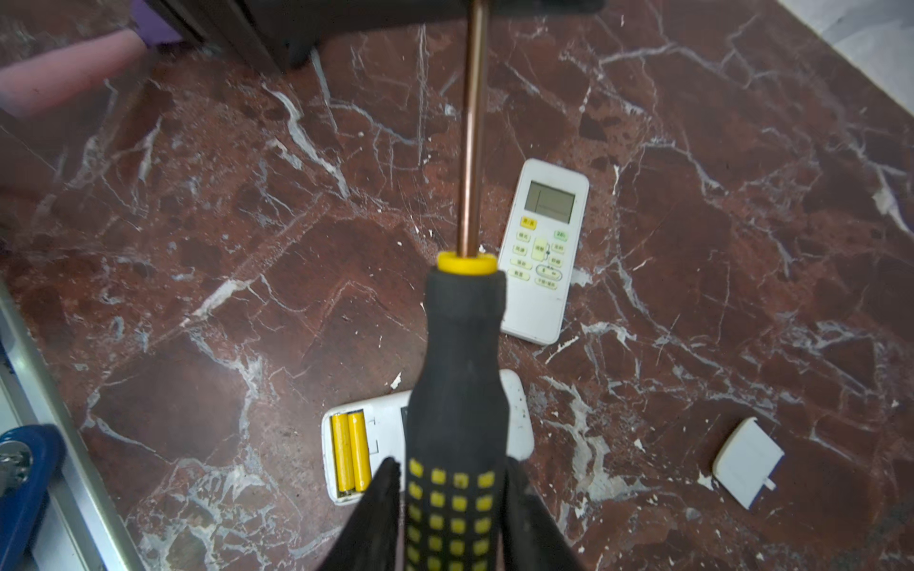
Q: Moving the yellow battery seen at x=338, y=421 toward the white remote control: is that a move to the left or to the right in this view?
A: Right
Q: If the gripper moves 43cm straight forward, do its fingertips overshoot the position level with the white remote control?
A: Yes
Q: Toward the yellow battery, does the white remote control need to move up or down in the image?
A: Down
